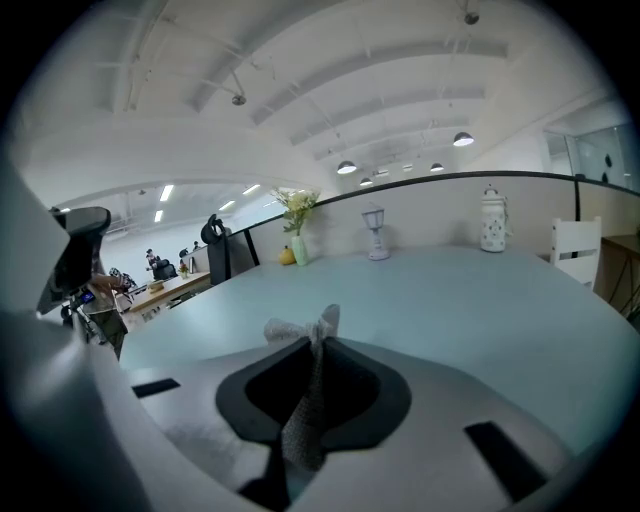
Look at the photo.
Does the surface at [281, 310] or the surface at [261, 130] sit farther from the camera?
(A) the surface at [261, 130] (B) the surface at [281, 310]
(A)
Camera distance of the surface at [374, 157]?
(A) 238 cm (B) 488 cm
(B)
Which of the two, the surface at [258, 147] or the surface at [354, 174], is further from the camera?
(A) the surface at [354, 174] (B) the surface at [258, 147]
(A)
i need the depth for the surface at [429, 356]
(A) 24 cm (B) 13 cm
(B)
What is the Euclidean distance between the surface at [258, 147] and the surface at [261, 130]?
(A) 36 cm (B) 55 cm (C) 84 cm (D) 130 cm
(B)
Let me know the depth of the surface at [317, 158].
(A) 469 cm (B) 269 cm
(A)
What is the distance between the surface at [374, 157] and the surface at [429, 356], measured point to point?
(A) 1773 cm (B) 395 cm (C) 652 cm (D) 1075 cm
(C)
